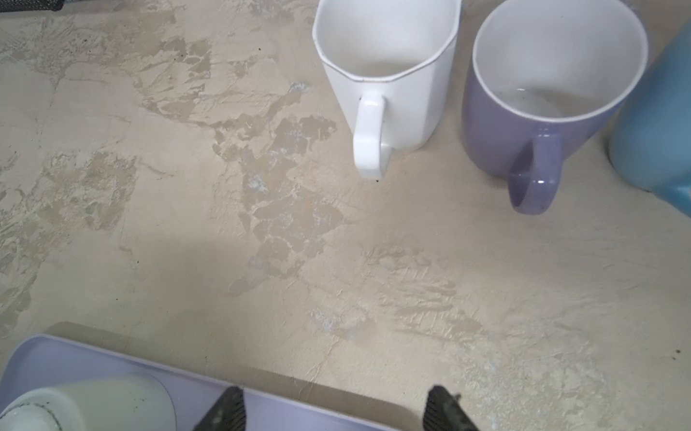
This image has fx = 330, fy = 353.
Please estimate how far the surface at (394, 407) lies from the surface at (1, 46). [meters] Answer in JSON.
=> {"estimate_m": 0.68}
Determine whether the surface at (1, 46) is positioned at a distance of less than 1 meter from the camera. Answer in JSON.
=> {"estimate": true}
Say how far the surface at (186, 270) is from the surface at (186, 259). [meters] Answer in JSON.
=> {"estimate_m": 0.01}
